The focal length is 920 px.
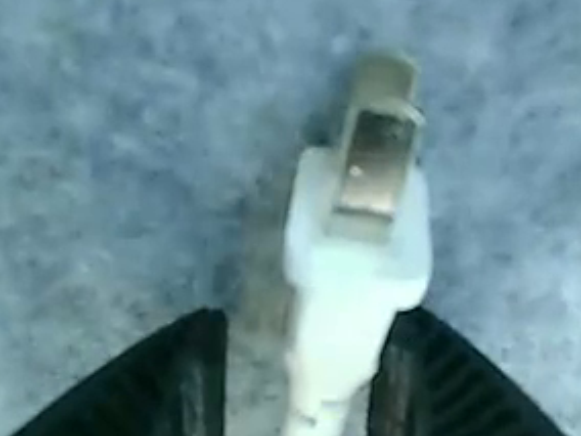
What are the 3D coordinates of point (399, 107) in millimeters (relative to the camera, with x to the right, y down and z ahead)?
(13, -13, 109)

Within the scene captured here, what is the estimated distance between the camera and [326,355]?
113mm

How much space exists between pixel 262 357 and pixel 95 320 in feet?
0.083

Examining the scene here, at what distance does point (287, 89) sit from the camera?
11.5cm

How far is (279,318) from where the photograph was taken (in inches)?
5.32

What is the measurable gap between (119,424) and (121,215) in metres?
0.032

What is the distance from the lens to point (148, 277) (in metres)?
0.132

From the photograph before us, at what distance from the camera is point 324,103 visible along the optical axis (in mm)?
116

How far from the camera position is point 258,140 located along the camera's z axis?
119 millimetres

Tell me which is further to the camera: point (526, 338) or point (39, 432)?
point (526, 338)

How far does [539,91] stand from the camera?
113 millimetres

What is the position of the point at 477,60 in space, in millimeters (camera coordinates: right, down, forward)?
(23, -19, 111)

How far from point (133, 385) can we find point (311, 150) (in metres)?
0.036

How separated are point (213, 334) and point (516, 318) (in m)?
0.043

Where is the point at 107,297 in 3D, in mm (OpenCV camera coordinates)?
(-26, 12, 134)

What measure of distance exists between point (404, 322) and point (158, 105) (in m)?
0.042

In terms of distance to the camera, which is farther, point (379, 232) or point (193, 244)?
point (193, 244)

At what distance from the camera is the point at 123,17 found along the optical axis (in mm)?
111

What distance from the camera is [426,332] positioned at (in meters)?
0.116

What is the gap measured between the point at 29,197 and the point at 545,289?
2.84 inches
